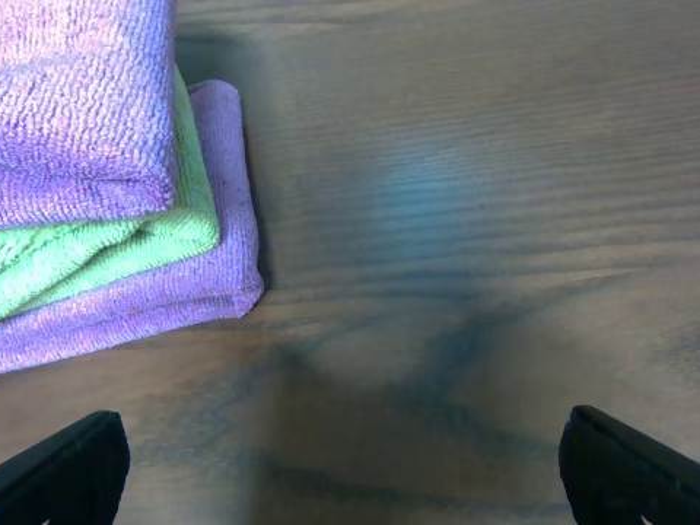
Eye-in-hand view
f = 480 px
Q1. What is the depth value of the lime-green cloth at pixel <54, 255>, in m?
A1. 0.157

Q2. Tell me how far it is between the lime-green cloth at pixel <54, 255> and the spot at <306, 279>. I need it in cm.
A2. 9.5

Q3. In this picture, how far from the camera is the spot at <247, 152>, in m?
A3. 0.239

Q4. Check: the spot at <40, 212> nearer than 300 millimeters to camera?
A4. yep

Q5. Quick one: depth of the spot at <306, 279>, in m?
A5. 0.205

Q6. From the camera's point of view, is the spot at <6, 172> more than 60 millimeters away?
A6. yep

